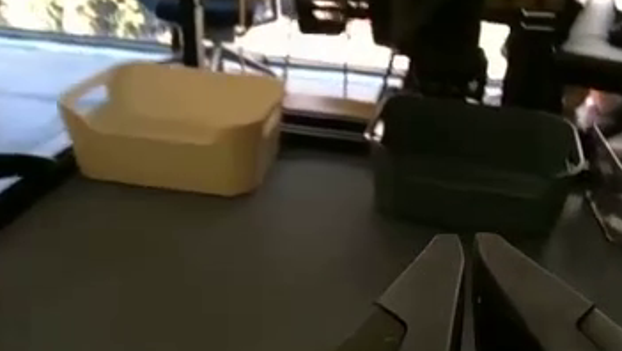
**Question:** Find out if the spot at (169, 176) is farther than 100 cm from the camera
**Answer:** no

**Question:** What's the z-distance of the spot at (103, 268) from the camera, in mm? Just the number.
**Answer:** 486

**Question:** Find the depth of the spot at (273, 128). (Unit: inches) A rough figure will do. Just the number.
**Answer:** 24

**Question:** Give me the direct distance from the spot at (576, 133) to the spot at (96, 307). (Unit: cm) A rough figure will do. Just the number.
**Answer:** 45

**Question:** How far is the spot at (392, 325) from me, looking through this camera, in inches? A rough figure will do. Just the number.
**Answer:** 3

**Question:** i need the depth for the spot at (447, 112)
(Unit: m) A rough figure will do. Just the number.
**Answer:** 0.60

